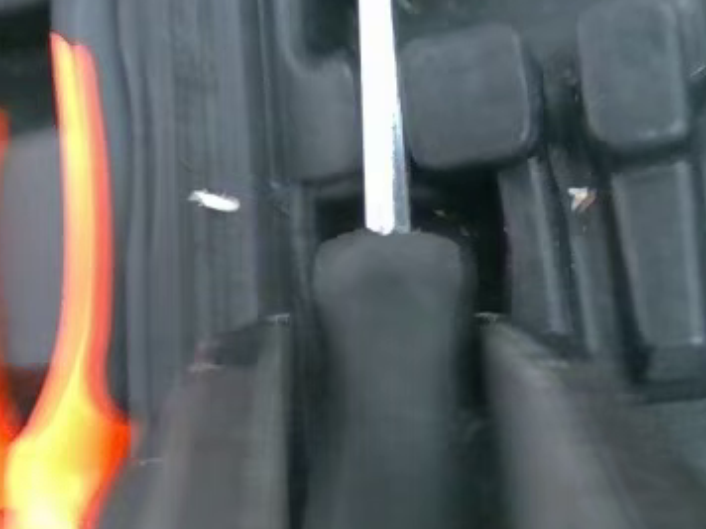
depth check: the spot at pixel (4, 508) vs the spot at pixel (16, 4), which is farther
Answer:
spot at pixel (16, 4)
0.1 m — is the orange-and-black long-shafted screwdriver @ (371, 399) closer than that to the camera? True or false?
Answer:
true
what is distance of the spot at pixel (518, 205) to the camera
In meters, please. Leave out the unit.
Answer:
0.104
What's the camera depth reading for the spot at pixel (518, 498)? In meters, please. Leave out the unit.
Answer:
0.076
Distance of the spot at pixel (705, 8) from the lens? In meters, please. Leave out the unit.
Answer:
0.098
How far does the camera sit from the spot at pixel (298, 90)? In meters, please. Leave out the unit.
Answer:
0.116
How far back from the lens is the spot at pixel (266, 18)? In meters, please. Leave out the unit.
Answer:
0.119
